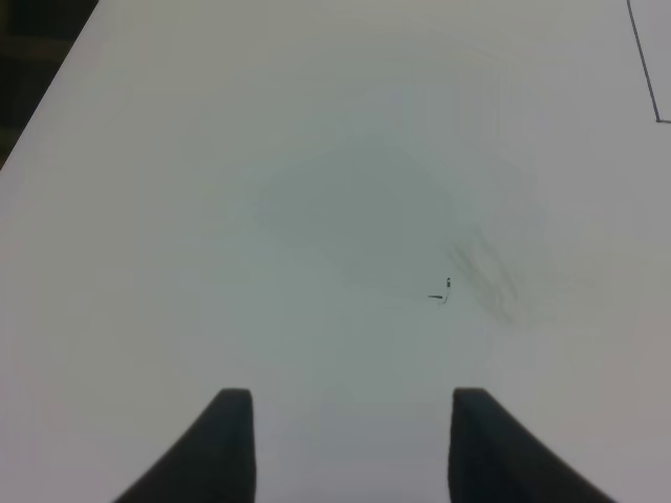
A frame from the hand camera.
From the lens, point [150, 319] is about 0.392 meters away.
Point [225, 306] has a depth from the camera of 0.398 meters.
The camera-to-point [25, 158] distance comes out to 0.455 meters.
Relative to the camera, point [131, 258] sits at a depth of 0.414 meters.
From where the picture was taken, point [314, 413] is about 0.107 meters away.
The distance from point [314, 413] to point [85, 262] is 0.345 meters.
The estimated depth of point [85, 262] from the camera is 0.412 meters.
